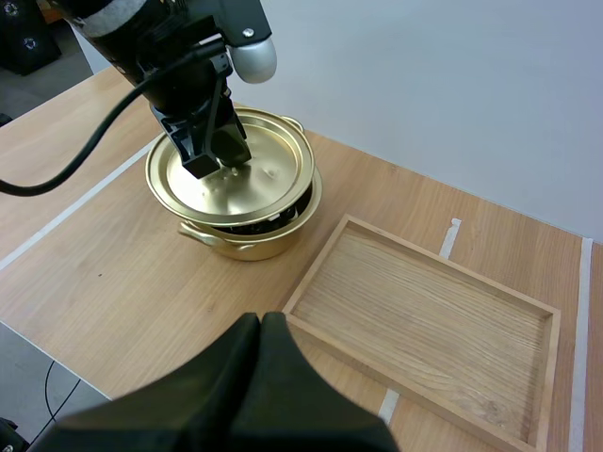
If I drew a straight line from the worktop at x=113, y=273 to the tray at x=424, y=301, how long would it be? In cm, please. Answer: 35.3
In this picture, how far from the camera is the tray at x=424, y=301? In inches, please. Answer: 15.9
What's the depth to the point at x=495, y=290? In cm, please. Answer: 40.7
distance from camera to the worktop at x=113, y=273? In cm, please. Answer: 41.5
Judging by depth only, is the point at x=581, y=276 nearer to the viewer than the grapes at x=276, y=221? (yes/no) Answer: no
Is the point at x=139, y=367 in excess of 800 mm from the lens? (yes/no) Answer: no
